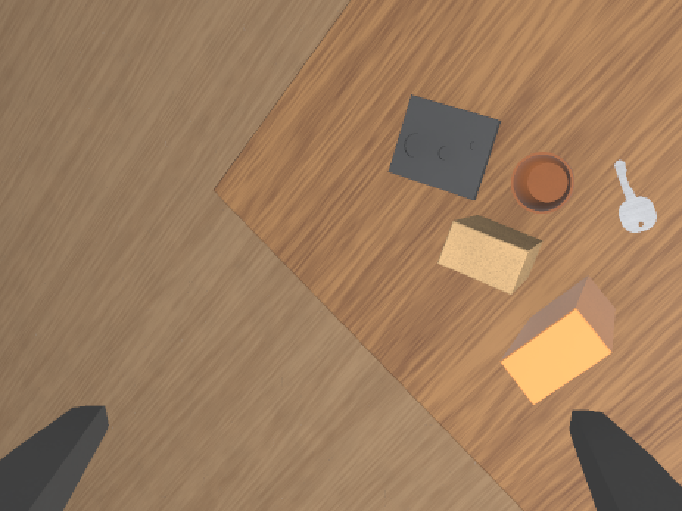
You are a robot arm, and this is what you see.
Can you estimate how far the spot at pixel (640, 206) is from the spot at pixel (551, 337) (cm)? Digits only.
16.7
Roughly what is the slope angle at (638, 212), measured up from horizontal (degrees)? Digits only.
0
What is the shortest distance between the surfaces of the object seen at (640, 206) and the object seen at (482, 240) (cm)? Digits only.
6.3
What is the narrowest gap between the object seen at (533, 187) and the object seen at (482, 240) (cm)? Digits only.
2.3
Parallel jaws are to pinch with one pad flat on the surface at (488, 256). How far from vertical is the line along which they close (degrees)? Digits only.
0
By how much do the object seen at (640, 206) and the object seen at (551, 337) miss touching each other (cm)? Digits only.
4.7
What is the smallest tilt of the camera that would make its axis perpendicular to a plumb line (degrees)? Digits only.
64
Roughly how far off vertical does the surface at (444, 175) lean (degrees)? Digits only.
90
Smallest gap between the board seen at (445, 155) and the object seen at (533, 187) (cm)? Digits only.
3.2
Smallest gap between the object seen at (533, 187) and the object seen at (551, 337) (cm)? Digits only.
5.9
